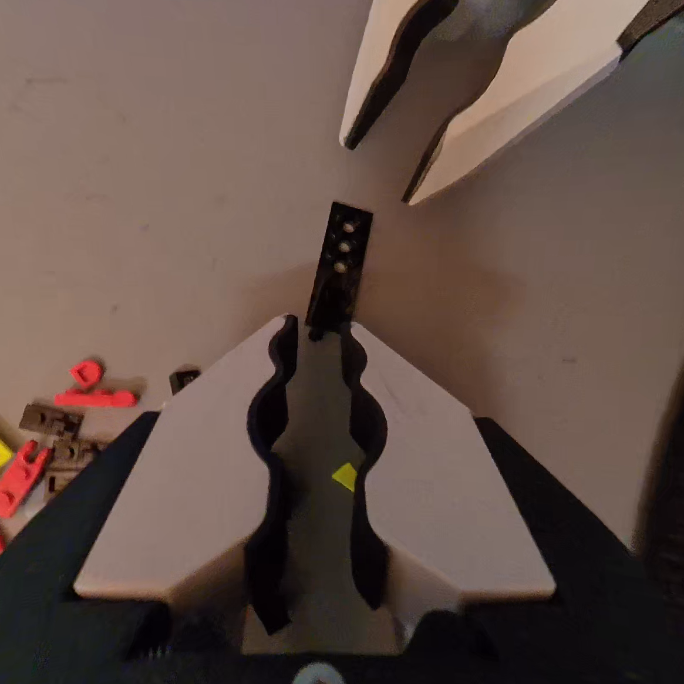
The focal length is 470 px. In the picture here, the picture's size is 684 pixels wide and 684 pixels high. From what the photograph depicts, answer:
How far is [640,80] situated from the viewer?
0.228 metres

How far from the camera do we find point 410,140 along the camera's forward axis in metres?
0.196

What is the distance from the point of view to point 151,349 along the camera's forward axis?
157 millimetres

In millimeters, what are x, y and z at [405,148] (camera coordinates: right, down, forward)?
(25, -76, 195)

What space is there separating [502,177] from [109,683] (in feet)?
0.676

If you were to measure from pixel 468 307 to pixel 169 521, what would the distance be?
5.62 inches

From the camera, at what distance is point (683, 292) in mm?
208

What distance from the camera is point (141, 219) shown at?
166 mm

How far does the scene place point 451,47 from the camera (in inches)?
8.25

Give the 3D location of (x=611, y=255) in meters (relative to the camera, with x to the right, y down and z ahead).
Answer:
(0.112, -0.035, 0.205)

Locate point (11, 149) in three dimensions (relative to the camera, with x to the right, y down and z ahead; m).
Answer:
(-0.112, -0.064, 0.161)

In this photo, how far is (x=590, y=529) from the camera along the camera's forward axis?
7.2cm

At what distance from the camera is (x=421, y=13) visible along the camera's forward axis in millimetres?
143

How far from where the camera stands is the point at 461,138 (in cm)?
14.2

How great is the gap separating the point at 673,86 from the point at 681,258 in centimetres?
8.3

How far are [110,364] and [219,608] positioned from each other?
4.34 inches
